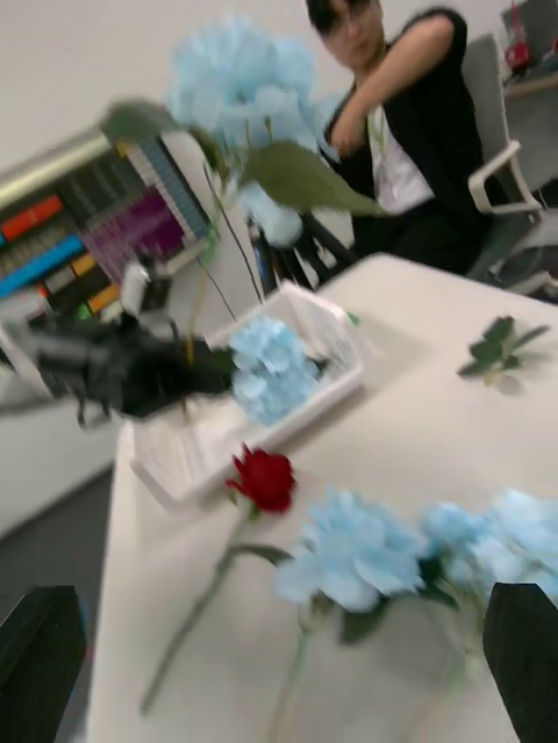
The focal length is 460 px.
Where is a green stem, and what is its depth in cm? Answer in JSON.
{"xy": [226, 563], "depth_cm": 55.1}
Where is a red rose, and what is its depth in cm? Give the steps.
Pixel: (272, 483)
Endpoints: (238, 473), (292, 488)
Size in pixels = √((292 − 238)² + (488 − 473)²) = 56 px
Physical size ≈ 7.0 cm
Distance from the camera = focal length × physical size / size in pixels = 460 × 7.0 / 56 = 57.5 cm
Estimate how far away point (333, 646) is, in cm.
40.2
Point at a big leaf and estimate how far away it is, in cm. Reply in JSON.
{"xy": [353, 628], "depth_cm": 33.7}
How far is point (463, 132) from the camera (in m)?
1.247
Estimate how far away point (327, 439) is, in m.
0.632
